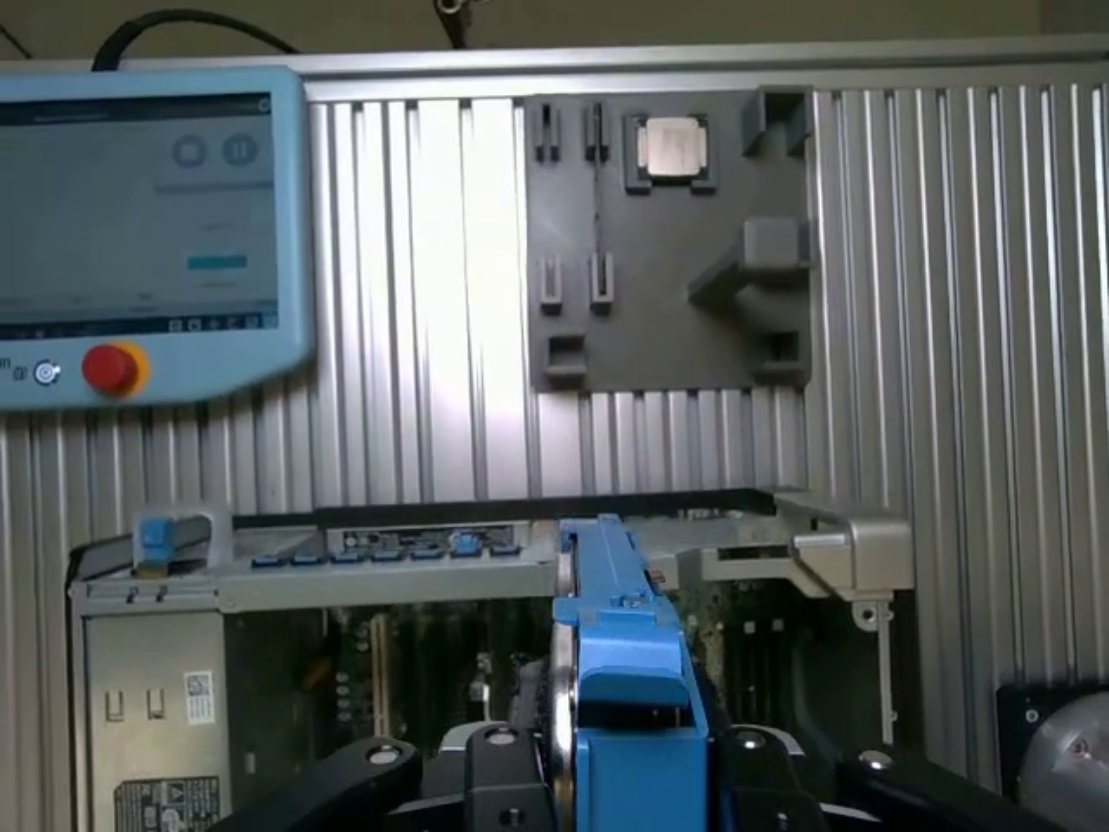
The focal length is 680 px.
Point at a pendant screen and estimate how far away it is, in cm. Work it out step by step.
Location: (139, 208)
Edges: (148, 71), (158, 403)
Size in the image = √((158 − 148)² + (403 − 71)²) = 332 px
Physical size ≈ 22.5 cm
Depth = focal length × physical size / size in the image = 680 × 22.5 / 332 = 46.1 cm
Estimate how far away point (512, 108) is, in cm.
50.0
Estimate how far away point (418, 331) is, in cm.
49.9
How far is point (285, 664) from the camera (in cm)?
40.1
